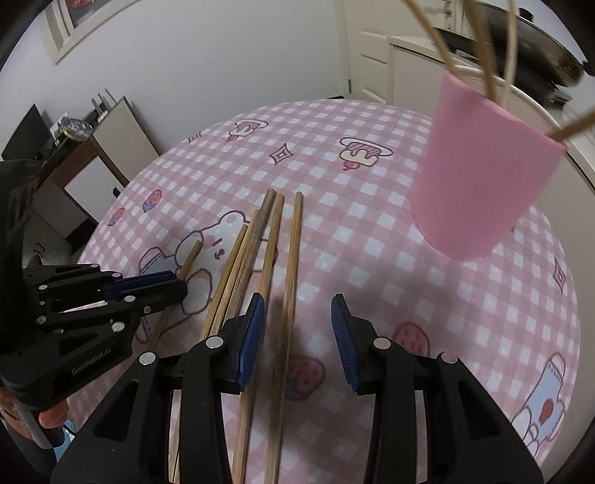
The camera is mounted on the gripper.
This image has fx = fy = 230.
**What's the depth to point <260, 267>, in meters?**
0.154 m from the camera.

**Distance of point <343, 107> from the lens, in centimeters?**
I'd estimate 25.1 cm.

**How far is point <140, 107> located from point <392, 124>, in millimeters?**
Straight line: 1455 mm.

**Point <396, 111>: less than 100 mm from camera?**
Nope

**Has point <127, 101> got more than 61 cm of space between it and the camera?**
Yep

